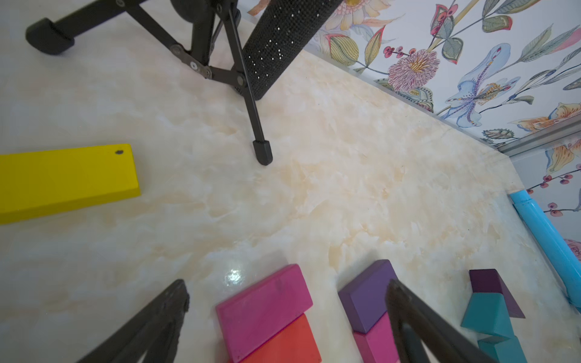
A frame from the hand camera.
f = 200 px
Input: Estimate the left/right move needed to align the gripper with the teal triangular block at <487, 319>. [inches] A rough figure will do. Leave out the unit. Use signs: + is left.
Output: -8
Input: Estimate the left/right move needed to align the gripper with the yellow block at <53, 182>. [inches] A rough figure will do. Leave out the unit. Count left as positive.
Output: 5
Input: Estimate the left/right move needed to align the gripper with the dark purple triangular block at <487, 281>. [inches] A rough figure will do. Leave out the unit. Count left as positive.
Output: -10
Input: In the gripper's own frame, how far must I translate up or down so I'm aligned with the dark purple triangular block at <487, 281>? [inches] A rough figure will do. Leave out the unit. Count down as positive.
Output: 5
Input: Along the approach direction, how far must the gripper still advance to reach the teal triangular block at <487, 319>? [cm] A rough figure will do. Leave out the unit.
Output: 7
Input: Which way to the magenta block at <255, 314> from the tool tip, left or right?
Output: left
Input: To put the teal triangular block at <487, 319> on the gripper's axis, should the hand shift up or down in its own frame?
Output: down
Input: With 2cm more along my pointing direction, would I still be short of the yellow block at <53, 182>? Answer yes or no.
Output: Yes.
